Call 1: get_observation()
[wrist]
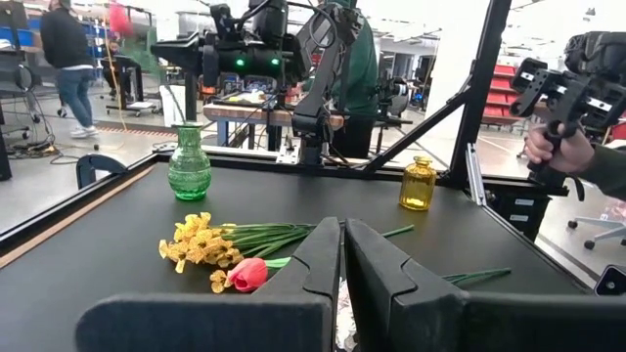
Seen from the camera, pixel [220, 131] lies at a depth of 193 cm.
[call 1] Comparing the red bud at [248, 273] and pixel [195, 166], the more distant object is pixel [195, 166].
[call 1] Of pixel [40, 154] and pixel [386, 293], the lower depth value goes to pixel [386, 293].
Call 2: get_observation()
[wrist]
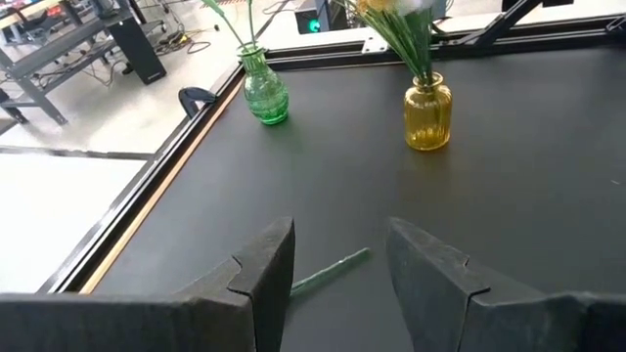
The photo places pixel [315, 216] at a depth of 42 cm.
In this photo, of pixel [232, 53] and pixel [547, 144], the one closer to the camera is pixel [547, 144].
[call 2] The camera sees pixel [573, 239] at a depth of 32 cm.
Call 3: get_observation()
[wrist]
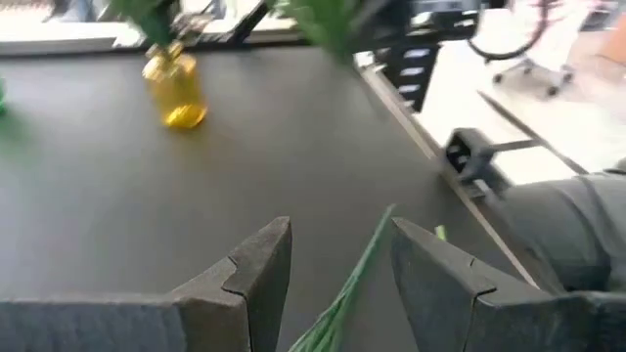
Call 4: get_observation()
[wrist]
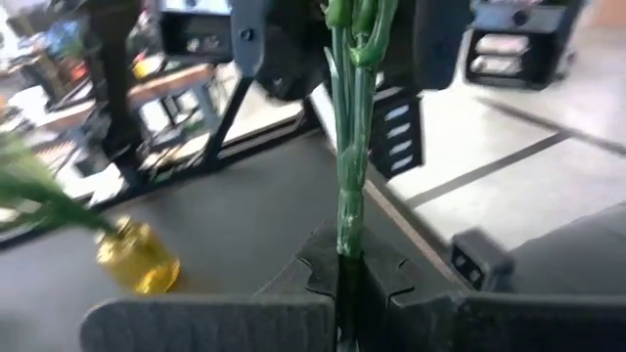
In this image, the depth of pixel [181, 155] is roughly 65 cm.
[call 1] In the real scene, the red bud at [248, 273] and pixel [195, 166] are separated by 29 cm, point to point.
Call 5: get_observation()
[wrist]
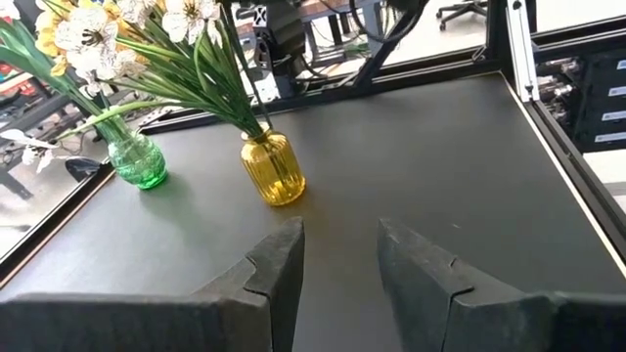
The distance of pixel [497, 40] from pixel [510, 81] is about 7 cm.
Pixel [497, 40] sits 48 cm from the camera.
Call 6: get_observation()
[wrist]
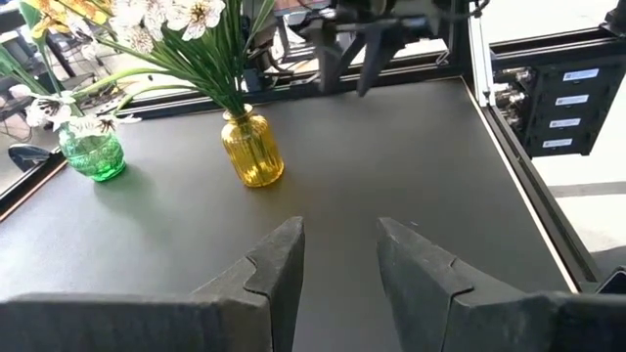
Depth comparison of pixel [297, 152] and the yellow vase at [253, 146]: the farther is pixel [297, 152].
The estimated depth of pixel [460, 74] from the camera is 53 cm.
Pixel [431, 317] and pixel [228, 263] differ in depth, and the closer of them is pixel [431, 317].
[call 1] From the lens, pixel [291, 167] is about 78 cm away.
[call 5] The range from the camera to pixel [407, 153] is 41 cm.
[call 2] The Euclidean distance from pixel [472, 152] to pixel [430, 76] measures 12 cm.
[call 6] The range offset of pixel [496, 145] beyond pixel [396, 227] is 29 cm.
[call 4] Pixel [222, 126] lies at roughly 59 cm from the camera.
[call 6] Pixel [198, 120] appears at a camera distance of 61 cm.
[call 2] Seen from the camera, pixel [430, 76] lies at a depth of 39 cm.
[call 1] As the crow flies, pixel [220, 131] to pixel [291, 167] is 128 cm.
